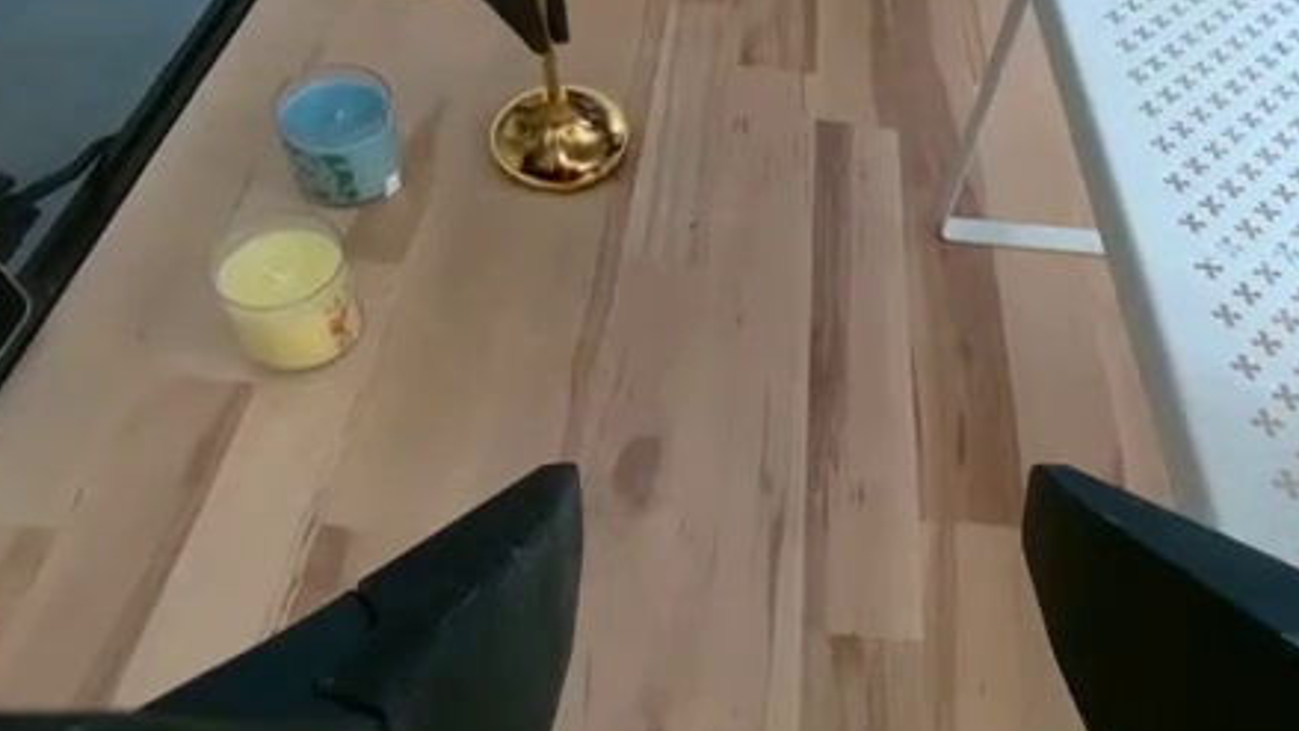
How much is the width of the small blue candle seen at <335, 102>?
around 4.8 centimetres

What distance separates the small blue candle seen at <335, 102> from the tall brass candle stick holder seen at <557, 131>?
around 10.1 centimetres

